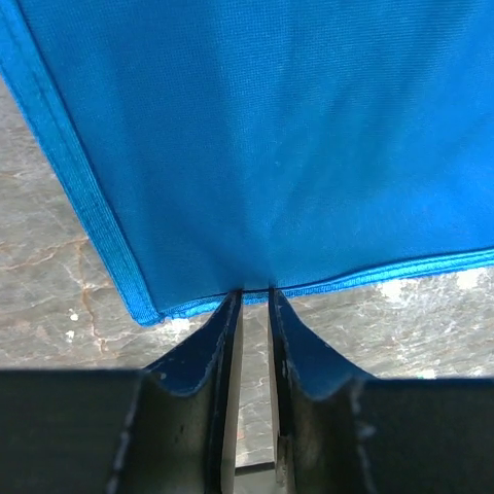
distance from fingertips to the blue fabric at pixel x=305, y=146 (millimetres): 60
